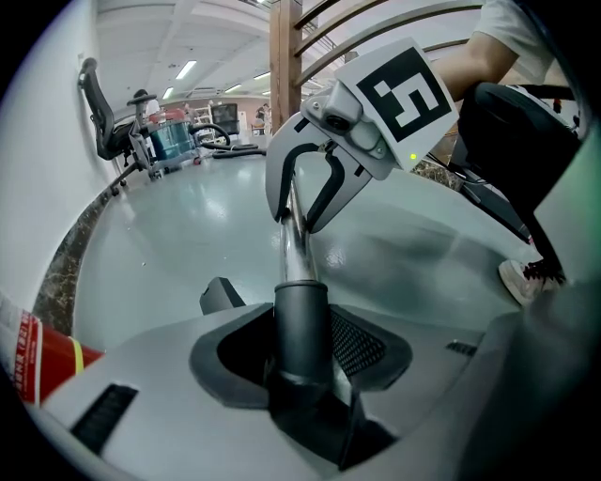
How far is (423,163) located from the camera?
2.027 ft

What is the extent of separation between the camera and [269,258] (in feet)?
0.72

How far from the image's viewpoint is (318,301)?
94mm

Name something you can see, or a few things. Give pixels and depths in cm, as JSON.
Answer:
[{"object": "nozzle", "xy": [302, 315], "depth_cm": 8.4}]

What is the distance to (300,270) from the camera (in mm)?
107

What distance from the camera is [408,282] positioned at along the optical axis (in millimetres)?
184

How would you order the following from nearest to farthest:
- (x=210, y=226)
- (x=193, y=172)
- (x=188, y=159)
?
1. (x=210, y=226)
2. (x=193, y=172)
3. (x=188, y=159)

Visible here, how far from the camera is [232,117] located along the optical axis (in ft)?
7.00

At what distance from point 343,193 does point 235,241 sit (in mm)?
202

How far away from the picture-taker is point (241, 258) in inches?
8.61

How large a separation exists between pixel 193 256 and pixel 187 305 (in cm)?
9.6

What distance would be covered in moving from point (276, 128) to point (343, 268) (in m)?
1.10

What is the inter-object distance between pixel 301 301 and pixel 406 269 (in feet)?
0.69

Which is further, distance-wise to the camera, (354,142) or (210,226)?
(210,226)

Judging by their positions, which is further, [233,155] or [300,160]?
[233,155]

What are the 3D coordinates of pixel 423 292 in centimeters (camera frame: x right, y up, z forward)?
(19.0, -8.4, 16.7)

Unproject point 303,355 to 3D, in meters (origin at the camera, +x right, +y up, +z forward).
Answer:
(0.002, -0.069, 0.069)

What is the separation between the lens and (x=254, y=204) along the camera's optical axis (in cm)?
35.2
